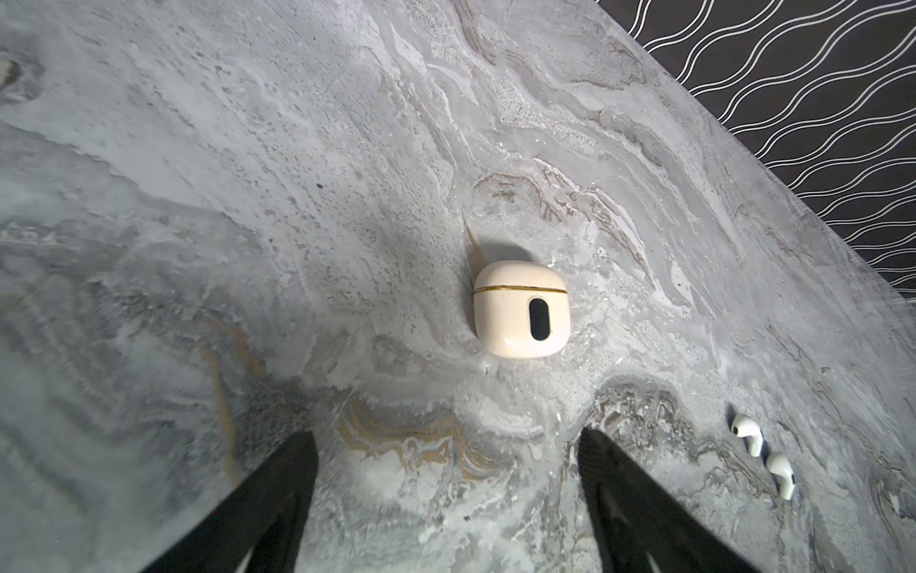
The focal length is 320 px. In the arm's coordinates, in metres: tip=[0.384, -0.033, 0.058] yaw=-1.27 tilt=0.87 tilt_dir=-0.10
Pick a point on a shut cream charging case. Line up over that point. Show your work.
Shut cream charging case: at (520, 308)
Where the gripper would land: (397, 430)
Offset right in the picture ≈ 0.050 m
Offset up in the picture ≈ 0.049 m
Picture right, in the arm's axes = (cos(yaw), sin(yaw)) = (cos(-1.27), sin(-1.27)) = (0.296, -0.955)
Picture up, in the arm's axes = (-sin(yaw), cos(yaw)) = (0.955, 0.296)
Move = offset right × picture right + offset up × picture up = 0.050 × (0.296, -0.955) + 0.049 × (0.955, 0.296) = (0.062, -0.033) m
Target = tip + move = (0.384, -0.033) + (0.062, -0.033) = (0.446, -0.066) m
Distance to move = √(0.062² + (-0.033)²) = 0.070 m
Lined up to begin with (within 0.02 m)? 0.070 ≥ 0.02, so no
